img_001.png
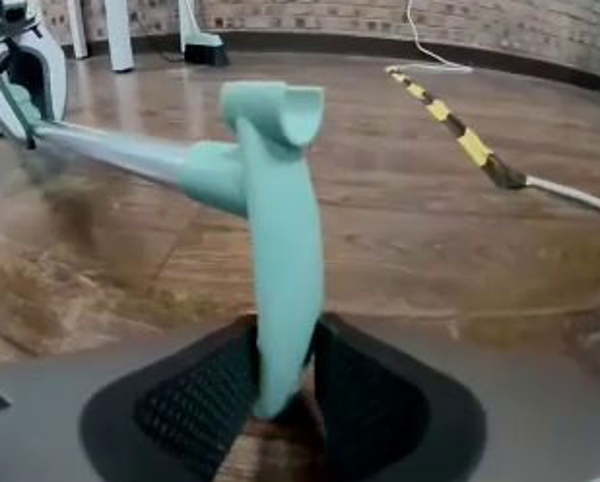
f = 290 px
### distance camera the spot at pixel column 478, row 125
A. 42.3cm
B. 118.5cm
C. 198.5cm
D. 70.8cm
A

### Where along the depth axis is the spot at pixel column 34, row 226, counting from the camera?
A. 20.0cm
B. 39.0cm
A

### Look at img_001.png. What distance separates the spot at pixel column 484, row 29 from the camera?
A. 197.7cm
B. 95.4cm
B

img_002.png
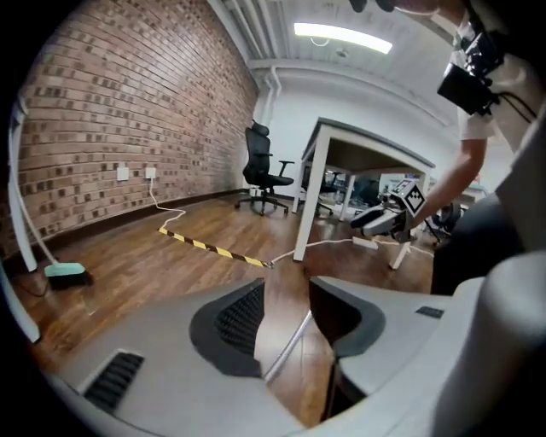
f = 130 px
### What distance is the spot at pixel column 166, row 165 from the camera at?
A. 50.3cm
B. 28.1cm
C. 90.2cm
C

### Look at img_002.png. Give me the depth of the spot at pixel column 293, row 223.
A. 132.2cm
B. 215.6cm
A

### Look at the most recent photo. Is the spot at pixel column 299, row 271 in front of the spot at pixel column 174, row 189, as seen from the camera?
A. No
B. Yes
B

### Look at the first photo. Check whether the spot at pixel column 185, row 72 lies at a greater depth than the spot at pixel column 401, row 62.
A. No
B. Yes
A

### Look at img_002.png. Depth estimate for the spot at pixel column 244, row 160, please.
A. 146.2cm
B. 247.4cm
B

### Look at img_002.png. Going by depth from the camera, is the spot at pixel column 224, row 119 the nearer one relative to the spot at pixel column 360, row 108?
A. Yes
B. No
A

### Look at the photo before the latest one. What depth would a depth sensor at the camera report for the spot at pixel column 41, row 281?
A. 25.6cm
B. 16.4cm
B

